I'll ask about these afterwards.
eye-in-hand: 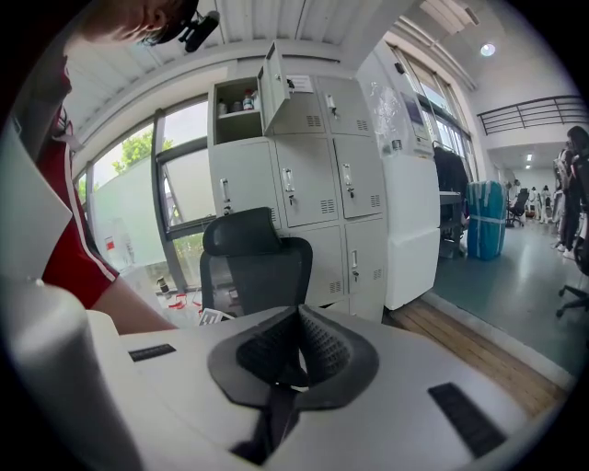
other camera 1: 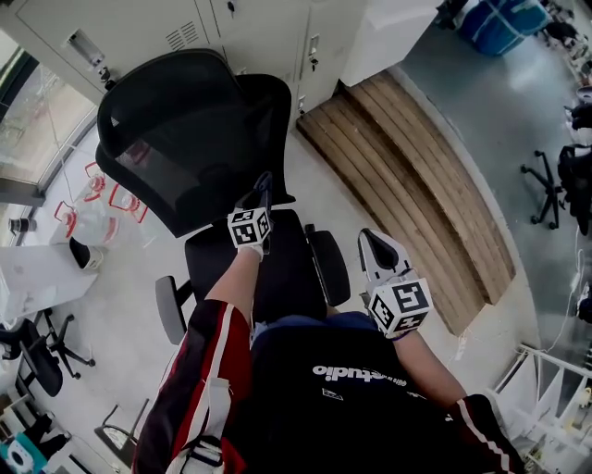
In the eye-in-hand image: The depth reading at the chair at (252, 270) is 53.6 centimeters.
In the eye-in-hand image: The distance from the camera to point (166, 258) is 120.1 centimeters.
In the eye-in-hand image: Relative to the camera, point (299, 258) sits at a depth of 49.5 centimeters.
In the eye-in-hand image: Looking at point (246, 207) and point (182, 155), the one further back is point (182, 155).
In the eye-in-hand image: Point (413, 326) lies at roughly 74.9 centimeters from the camera.
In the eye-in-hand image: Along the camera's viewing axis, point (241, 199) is 60.8 centimeters out.
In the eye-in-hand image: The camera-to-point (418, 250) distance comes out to 77.2 centimeters.
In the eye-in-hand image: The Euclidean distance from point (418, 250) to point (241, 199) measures 112.5 centimeters.
